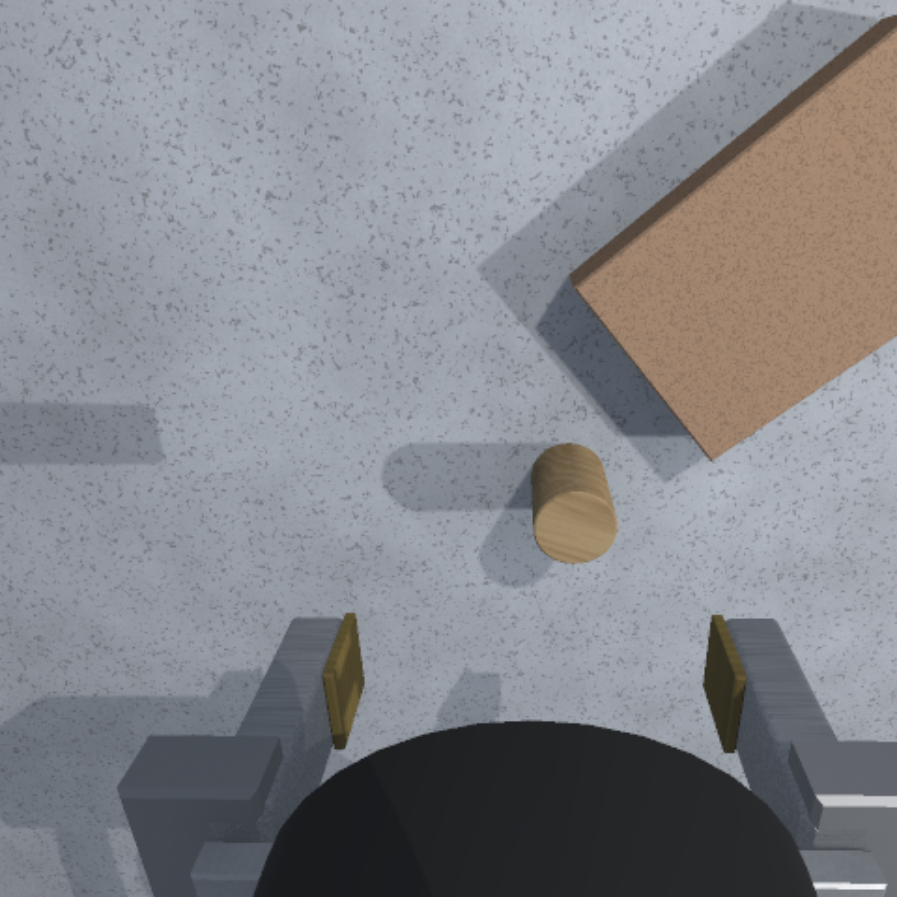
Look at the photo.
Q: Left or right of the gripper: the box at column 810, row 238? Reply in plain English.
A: Relative to the gripper, the box at column 810, row 238 is on the right.
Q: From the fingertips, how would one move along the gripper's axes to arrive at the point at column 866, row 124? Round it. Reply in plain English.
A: For the jaws to reach the point at column 866, row 124, they need to travel 9cm right, 10cm up and 9cm forward.
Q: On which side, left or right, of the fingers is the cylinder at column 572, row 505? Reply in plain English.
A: To bring the tool in line with the cylinder at column 572, row 505, nudge it right.
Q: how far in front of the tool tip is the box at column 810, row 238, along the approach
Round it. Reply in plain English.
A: The fingertips would draw level with the box at column 810, row 238 after a forward move of 9cm.
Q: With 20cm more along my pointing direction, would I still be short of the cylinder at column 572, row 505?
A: No
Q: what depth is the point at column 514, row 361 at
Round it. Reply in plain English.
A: Looking through the camera, the point at column 514, row 361 is about 24cm away.
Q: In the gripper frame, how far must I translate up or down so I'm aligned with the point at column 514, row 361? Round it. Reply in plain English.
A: In the gripper frame, the vertical correction needed to align with the point at column 514, row 361 is 3cm up.
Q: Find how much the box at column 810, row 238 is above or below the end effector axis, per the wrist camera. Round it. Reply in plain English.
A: The up/down offset of the box at column 810, row 238 from the tool axis, in the gripper frame, is 7cm up.
